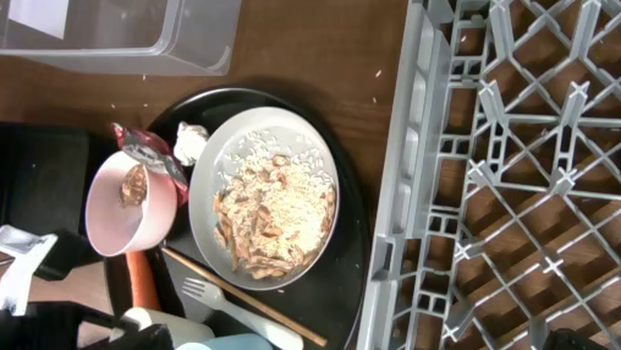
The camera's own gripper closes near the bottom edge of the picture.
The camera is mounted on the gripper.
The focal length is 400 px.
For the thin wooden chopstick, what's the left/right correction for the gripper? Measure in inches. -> Close to 7.2in to the left.
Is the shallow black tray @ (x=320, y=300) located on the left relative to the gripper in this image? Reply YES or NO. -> YES
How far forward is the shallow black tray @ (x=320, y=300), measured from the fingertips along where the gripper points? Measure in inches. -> The shallow black tray @ (x=320, y=300) is 9.6in ahead.
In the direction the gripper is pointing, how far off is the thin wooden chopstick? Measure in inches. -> Around 12.0in to go.
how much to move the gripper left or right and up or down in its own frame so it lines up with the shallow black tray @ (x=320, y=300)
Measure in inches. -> Move 1.6in to the left and 7.1in down.
